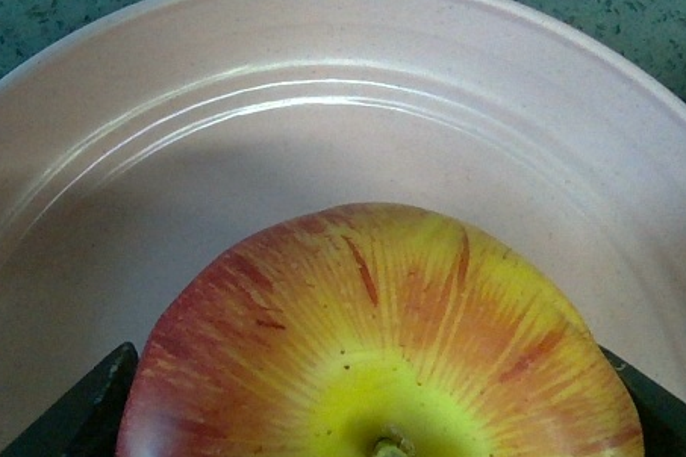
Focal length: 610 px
| gripper approach offset of the plate at 221,109 | 0.06 meters. |
| the plate at 221,109 left or right of hand | Left. |
| the plate at 221,109 vertical alignment error from the gripper axis, hand camera | Up 0.02 meters. |
| end effector tip to the apple at 370,397 distance | 0.03 meters. |
